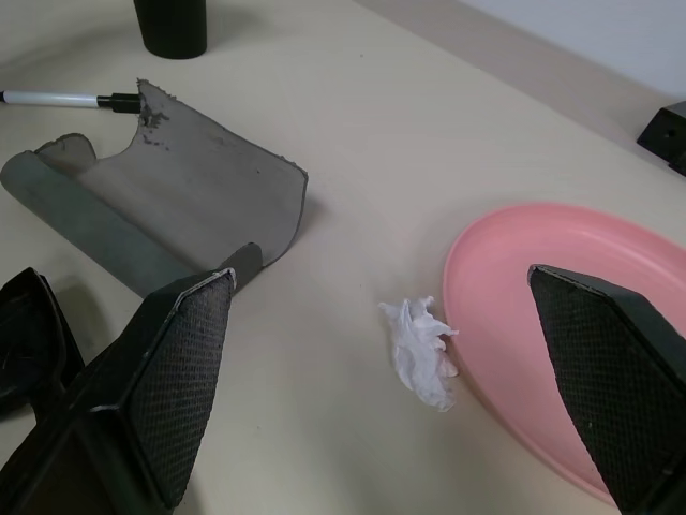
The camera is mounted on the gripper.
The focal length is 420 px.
Measured from the camera, the point at (x=647, y=284) is 10.8 in away.
Relative to the camera, the point at (x=124, y=163) is deeper than the point at (x=35, y=177) by 1.9 in.
Looking at the point at (x=422, y=223) and the point at (x=373, y=381), the camera sits closer to the point at (x=373, y=381).
The point at (x=362, y=298) appears at a camera distance of 9.6 in.
By my estimate, the point at (x=341, y=325) is 9.1 in from the camera.
